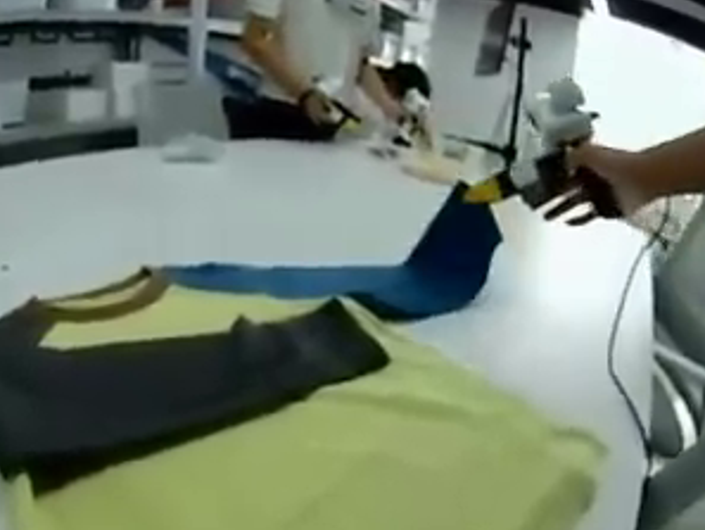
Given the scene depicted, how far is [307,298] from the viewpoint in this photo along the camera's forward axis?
1.560 feet

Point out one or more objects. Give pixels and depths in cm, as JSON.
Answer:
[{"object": "person", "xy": [321, 20], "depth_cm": 152.9}, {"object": "yellow T-shirt", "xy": [297, 519], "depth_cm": 22.9}]

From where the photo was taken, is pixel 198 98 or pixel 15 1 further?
pixel 198 98

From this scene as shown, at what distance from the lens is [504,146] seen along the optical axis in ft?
7.44

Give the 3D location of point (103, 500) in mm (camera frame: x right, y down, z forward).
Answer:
(-119, 114, 205)

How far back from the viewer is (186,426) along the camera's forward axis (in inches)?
10.40

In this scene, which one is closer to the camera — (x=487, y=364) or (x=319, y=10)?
(x=487, y=364)

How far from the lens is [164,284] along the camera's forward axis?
17.30 inches

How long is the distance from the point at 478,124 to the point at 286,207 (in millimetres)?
5007

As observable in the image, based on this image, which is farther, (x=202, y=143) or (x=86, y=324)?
(x=202, y=143)

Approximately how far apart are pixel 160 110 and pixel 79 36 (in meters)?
0.94

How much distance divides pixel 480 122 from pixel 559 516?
5499 mm

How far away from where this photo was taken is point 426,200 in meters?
1.09

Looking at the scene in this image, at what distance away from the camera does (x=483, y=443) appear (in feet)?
1.07

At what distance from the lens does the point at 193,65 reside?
96.94 inches

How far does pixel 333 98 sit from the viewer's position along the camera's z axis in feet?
5.02

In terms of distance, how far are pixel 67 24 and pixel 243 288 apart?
276.3cm

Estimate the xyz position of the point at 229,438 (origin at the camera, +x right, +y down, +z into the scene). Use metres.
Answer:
(-0.070, 0.100, 0.273)
